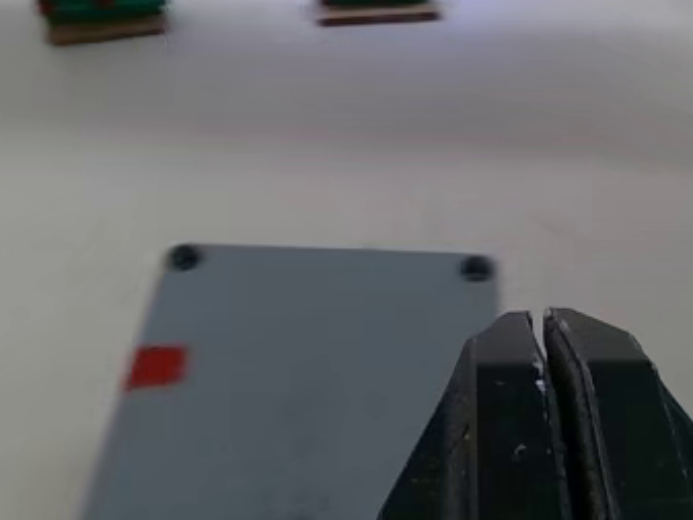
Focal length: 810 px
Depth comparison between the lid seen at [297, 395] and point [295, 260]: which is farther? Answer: The farther one is point [295, 260].
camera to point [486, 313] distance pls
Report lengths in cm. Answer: The camera is 16.3 centimeters from point [486, 313].
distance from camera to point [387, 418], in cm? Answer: Depth: 14.7 centimeters.
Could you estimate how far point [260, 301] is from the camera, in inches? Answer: Maybe 6.6 inches.
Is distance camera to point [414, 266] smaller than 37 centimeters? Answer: Yep
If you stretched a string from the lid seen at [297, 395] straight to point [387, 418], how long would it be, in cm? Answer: Just about 1.7 centimeters.
